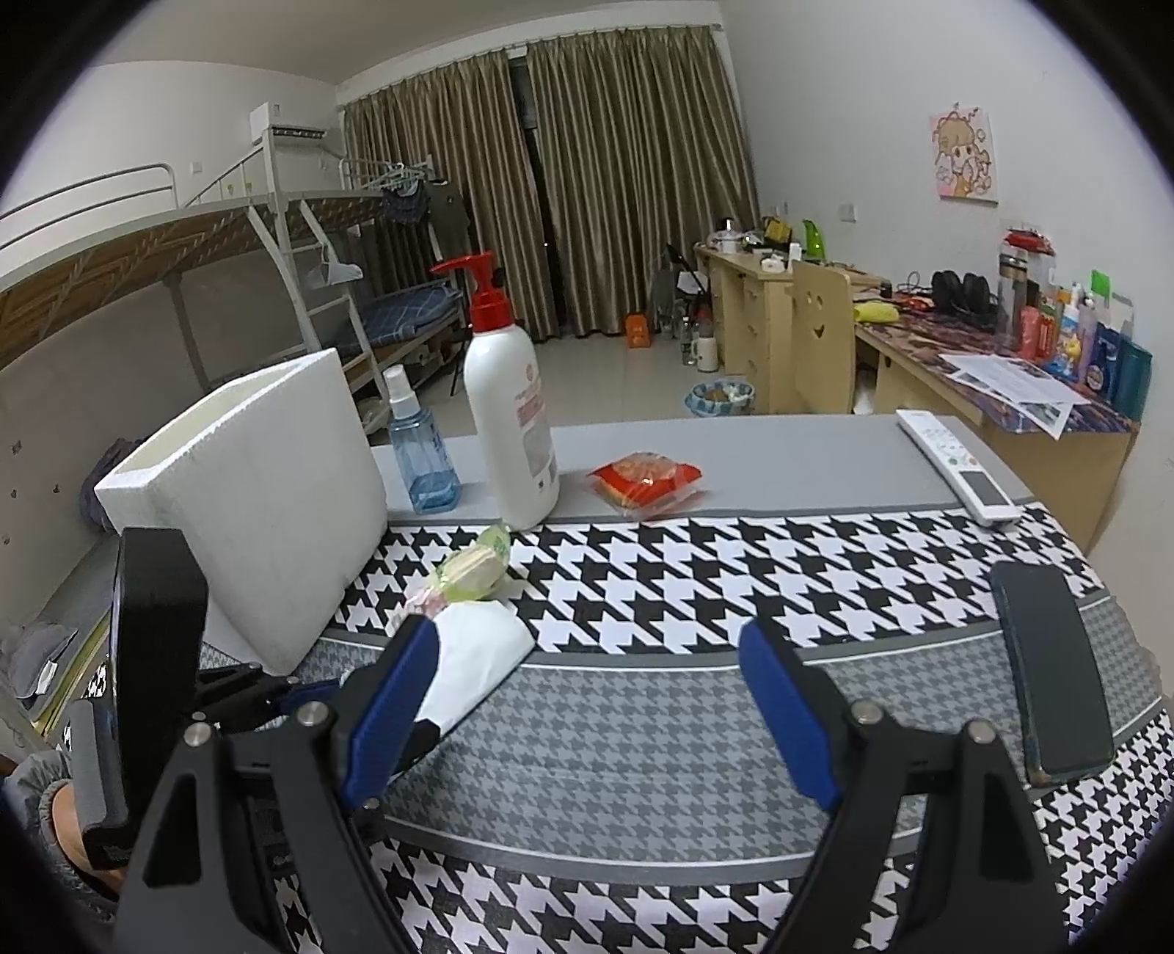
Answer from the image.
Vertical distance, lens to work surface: 0.206 m.
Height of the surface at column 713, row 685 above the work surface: 0.000 m.
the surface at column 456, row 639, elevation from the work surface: 0.020 m.
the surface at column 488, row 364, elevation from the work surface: 0.128 m.
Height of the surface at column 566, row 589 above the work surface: 0.000 m.
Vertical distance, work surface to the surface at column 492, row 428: 0.085 m.
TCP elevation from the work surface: 0.102 m.
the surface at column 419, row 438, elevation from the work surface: 0.066 m.
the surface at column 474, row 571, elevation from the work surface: 0.034 m.
